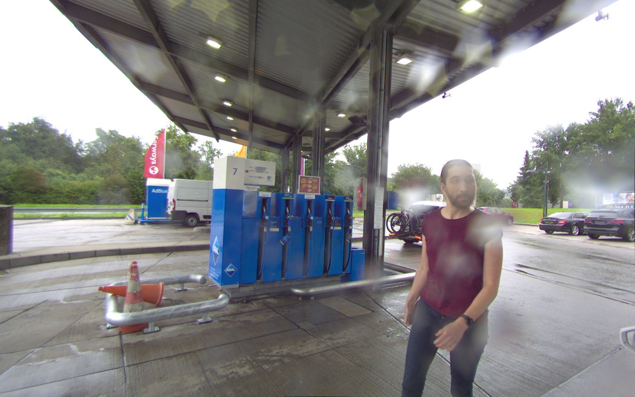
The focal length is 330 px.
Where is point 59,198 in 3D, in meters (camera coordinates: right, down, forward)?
(-28.73, -0.32, 35.87)

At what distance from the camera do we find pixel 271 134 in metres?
20.9

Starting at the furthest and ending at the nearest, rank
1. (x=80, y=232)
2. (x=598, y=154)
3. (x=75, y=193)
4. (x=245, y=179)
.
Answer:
(x=598, y=154), (x=75, y=193), (x=80, y=232), (x=245, y=179)

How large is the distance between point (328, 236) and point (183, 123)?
20.3 m

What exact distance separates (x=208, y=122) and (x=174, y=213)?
20.3 feet

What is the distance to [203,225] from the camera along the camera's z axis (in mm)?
4568

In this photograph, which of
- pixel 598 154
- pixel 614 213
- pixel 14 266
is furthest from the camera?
pixel 598 154

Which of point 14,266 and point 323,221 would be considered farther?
point 14,266

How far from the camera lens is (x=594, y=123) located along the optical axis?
44162mm

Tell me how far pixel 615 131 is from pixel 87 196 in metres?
63.5

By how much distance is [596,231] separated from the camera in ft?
56.3

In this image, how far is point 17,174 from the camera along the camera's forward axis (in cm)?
3440

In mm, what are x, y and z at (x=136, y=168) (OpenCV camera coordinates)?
(-22168, -3716, 39275)

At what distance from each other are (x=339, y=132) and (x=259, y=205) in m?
15.3

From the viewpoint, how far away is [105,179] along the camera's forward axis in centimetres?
3751

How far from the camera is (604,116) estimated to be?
142 feet

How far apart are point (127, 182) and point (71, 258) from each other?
36574 mm

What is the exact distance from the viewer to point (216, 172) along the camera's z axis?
184 inches

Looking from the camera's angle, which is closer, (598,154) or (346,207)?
(346,207)

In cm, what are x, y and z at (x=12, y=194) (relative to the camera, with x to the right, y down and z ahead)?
(-3126, -69, 3313)

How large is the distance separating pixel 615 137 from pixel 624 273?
45.4 metres

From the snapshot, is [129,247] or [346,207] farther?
[129,247]

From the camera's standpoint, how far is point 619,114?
135 feet
